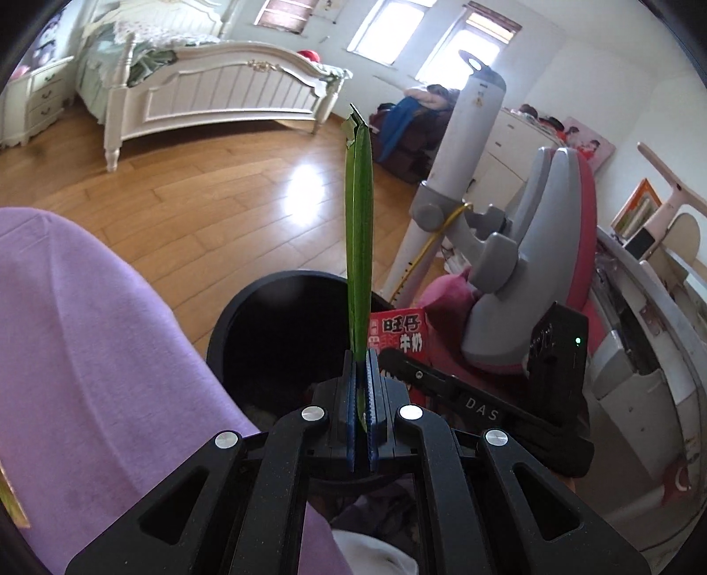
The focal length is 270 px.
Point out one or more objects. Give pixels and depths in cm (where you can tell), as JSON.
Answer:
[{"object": "black round bin", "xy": [283, 336], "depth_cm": 40.6}, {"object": "white bed", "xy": [212, 97], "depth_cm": 111.2}, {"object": "red carton", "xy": [398, 332]}, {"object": "white post", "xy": [446, 186], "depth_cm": 45.6}, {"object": "purple-clothed table", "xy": [89, 354]}, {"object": "flat green drink packet", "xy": [358, 230], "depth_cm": 9.1}]

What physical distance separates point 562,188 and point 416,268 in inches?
13.16

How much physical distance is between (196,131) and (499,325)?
204.7 centimetres

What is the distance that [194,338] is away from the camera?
0.651 m

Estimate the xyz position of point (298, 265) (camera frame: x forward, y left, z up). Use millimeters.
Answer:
(1030, 221, 119)

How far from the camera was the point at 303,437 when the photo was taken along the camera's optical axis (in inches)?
2.58

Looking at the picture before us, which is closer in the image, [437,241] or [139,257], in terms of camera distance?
[437,241]

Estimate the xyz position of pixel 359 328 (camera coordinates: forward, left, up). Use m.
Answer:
(0.105, -0.001, -0.012)

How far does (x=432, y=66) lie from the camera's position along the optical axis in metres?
2.212

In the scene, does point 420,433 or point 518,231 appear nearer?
point 420,433

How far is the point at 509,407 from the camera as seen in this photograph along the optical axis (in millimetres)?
135

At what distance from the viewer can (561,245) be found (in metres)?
0.289

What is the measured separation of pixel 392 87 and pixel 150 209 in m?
2.940

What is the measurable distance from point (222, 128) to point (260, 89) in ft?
1.403

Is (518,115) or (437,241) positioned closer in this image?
(437,241)

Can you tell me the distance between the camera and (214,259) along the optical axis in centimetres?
85.5

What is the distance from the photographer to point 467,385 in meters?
0.154

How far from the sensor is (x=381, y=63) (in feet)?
7.784
